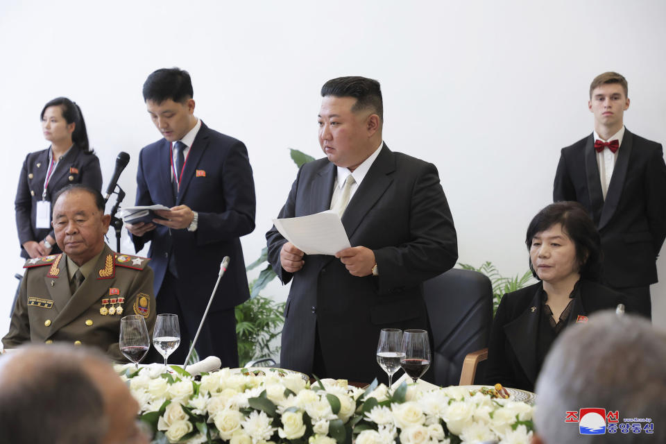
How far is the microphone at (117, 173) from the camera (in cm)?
406.6
